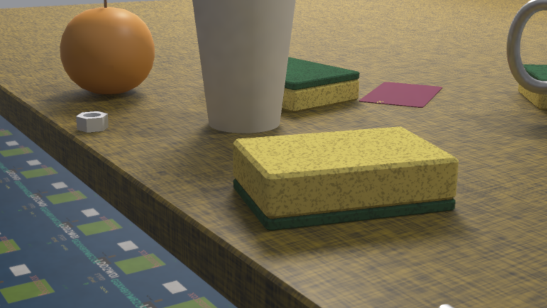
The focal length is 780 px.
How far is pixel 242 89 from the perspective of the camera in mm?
539

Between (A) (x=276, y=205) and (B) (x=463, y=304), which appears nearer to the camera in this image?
(B) (x=463, y=304)

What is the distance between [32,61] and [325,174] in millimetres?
521

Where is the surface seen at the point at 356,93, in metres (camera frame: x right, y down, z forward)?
(0.069, -0.050, 0.649)

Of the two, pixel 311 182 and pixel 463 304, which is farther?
pixel 311 182

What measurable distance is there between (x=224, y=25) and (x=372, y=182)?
0.609 ft

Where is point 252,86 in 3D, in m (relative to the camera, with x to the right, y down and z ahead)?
(-0.014, -0.047, 0.539)

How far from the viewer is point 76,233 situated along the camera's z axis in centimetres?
256.4

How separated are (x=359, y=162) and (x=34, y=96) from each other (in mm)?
361

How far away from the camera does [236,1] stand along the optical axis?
0.515m

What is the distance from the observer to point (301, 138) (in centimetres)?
43.5

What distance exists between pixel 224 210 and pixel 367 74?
0.384 m

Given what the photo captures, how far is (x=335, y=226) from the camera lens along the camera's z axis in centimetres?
38.8

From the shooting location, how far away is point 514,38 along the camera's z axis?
1.914ft

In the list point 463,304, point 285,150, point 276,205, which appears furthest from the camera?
point 285,150

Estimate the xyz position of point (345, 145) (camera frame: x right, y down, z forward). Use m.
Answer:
(0.039, -0.004, 0.421)

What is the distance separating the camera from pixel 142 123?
1.889 feet

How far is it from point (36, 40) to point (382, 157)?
65.9cm

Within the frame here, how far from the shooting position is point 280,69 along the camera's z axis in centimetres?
54.8

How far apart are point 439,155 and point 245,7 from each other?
18.0 centimetres

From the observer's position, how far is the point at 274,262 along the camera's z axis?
1.138 ft

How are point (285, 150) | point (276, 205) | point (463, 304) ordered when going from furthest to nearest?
point (285, 150)
point (276, 205)
point (463, 304)
